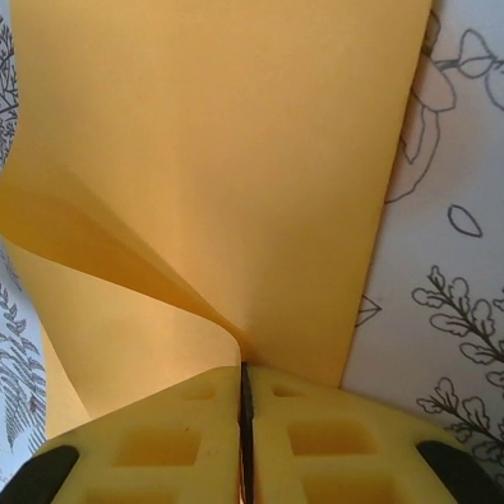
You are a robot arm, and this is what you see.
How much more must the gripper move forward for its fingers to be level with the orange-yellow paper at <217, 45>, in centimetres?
0.8 centimetres
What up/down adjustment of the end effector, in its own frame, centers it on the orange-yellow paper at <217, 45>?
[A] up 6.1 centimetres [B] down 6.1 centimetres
A
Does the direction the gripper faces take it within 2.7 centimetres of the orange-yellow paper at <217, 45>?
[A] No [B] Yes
A
